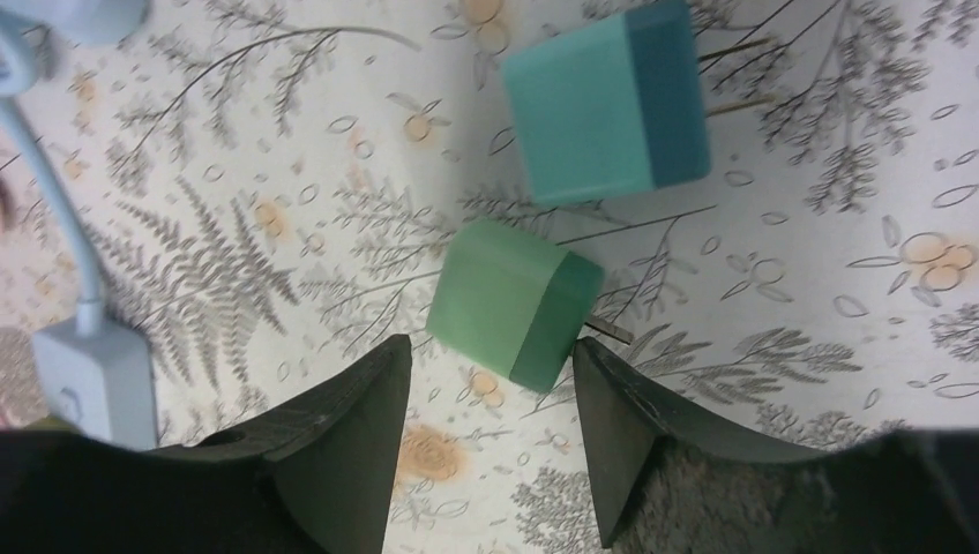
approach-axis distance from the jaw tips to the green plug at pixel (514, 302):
1 cm
